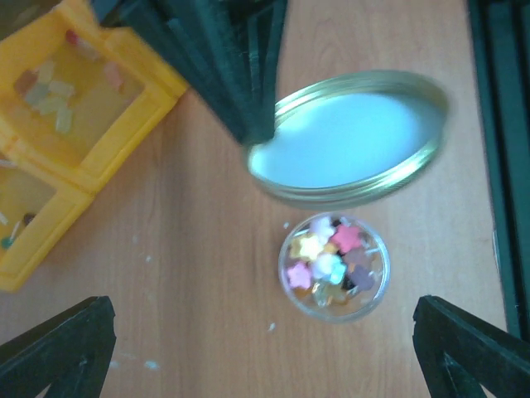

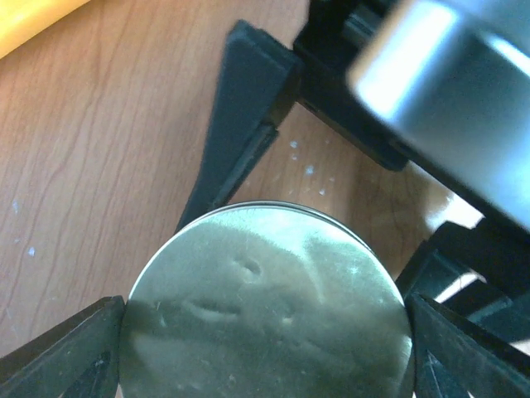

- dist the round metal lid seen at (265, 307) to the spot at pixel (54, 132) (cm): 15
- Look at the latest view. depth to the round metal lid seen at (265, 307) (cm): 9
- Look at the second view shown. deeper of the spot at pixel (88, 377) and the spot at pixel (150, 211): spot at pixel (150, 211)
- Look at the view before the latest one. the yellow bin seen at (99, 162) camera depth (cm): 30
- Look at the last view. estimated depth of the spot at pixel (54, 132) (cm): 17
